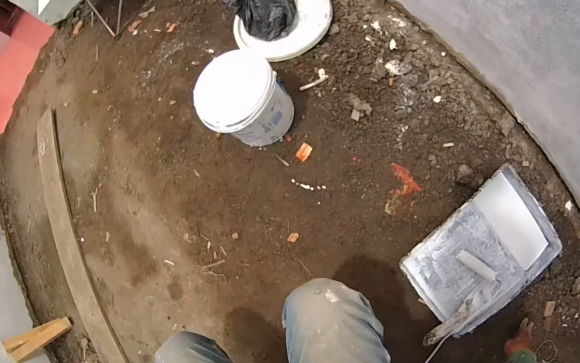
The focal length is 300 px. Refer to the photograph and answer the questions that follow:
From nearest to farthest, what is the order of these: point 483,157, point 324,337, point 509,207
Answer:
point 324,337 → point 509,207 → point 483,157

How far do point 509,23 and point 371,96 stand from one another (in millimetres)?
393

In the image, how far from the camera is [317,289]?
0.425 m

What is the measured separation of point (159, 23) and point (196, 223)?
74.6 cm

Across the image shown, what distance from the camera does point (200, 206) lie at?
2.615ft

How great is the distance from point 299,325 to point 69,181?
3.502 feet

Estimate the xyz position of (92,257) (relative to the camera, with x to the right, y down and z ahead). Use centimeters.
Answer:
(-71.6, 27.4, 87.5)

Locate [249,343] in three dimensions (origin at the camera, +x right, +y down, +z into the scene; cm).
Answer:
(-11.6, 44.7, 73.2)

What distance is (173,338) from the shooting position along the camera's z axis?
48.5 centimetres

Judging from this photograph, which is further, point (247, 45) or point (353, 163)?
point (247, 45)

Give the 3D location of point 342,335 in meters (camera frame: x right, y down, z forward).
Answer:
(0.074, 0.222, 0.383)

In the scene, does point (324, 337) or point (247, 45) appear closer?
point (324, 337)

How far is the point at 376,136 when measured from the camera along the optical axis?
2.282 ft

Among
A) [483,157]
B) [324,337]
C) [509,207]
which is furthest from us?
[483,157]

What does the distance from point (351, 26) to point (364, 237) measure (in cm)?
56.9

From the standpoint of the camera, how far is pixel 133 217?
2.771ft

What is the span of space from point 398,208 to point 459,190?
165 millimetres

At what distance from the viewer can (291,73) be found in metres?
0.770

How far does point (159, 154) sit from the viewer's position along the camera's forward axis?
0.848 meters

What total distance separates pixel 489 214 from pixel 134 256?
1011 mm

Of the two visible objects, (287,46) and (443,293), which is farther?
(287,46)

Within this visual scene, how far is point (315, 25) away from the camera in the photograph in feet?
2.432

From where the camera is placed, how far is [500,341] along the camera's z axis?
1.845 ft
